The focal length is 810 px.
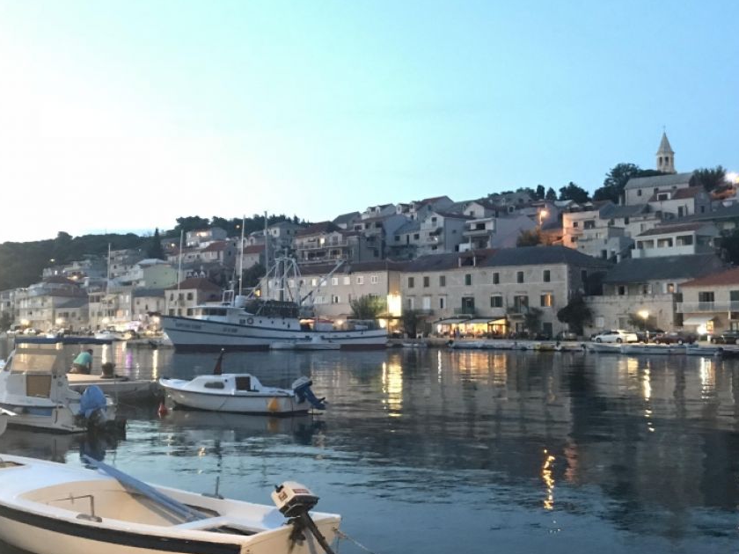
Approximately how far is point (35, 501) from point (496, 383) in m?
31.0

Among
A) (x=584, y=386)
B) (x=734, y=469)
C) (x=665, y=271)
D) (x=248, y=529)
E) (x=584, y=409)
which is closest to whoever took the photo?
(x=248, y=529)

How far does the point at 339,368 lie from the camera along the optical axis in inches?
2049

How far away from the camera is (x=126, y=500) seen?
10.6m

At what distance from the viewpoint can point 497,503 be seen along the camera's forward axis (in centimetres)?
1379

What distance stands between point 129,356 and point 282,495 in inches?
2605

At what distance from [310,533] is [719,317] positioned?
71.1m

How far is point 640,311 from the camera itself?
256 ft

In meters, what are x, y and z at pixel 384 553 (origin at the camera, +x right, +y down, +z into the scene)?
(0.18, 3.72, 10.91)

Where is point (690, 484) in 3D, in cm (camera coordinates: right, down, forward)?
(598, 388, 1562)

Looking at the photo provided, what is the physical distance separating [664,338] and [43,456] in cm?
6255

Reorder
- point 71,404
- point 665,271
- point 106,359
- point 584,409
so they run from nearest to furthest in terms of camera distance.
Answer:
point 71,404
point 584,409
point 106,359
point 665,271

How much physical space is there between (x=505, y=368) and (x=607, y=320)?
32418 millimetres

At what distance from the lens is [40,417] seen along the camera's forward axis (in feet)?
69.5

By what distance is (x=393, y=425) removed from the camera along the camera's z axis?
23985mm

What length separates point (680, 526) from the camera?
1256 centimetres

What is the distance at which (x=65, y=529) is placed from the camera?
9.31m

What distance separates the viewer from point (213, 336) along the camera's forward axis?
7888 cm

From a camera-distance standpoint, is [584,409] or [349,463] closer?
[349,463]

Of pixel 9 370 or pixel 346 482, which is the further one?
pixel 9 370

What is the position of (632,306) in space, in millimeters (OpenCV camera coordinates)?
(24939, 2812, 78880)

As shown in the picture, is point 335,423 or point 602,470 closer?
point 602,470

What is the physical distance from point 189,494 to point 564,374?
38.3 m
